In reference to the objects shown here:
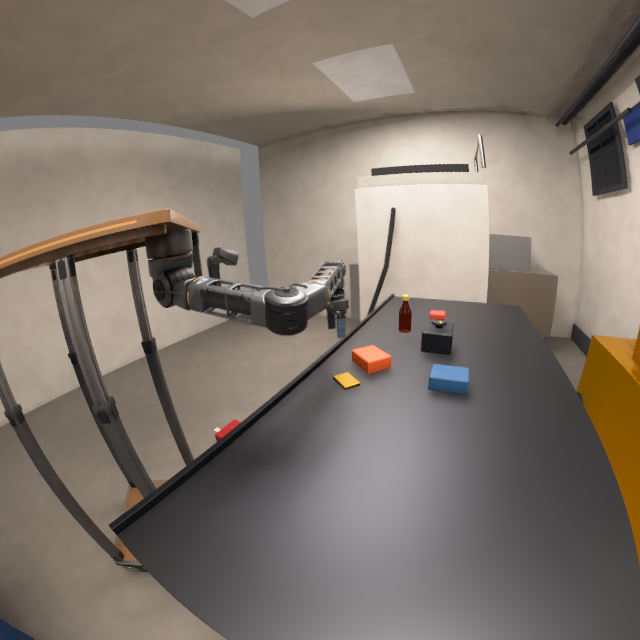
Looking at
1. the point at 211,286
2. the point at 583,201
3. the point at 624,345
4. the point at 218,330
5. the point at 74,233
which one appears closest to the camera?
the point at 74,233

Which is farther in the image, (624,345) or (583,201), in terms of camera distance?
(583,201)

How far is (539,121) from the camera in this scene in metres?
2.25

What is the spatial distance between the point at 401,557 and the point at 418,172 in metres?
2.58

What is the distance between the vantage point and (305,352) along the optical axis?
10.846 ft

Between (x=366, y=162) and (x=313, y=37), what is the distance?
7.445 ft

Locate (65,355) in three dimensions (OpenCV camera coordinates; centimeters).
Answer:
(-300.8, 42.0, 232.8)

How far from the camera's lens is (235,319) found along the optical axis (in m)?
0.69

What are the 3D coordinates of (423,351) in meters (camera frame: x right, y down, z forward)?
(0.426, 0.130, 1.096)

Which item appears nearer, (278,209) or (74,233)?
(74,233)

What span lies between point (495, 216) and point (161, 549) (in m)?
4.17

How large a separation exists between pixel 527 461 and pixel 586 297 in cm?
364.7

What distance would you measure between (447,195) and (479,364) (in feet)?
5.37

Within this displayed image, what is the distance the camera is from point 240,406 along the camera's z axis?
7.418 ft

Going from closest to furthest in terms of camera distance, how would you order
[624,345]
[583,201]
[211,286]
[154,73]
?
[211,286]
[624,345]
[154,73]
[583,201]

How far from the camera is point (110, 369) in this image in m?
2.90

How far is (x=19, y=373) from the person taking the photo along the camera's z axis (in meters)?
1.76

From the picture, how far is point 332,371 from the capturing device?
1.01m

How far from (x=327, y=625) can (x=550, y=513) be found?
44.9 cm

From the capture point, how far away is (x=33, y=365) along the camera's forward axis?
6.353ft

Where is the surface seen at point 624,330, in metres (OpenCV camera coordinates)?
(2.953, 0.102, 1.553)

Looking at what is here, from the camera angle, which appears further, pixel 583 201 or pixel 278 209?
pixel 278 209

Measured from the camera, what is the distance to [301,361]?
10.085 ft
